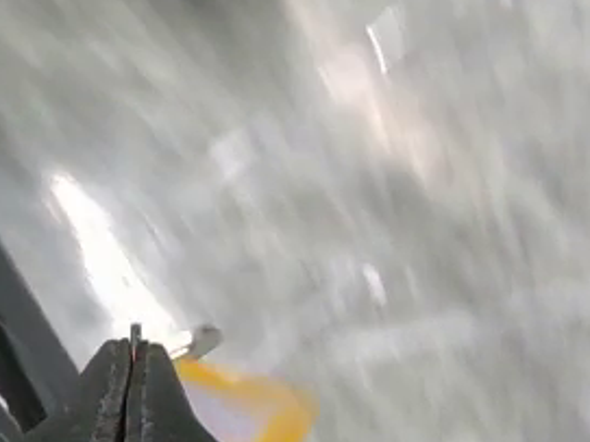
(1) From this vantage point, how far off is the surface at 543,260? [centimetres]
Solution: 34.1 cm
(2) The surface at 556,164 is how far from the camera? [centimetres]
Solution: 34.4 cm
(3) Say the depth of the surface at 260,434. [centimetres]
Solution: 35.1 cm
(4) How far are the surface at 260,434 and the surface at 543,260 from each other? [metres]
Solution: 0.130 m
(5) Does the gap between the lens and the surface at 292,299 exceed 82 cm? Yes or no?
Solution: No
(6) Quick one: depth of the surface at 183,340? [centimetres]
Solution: 35.9 cm
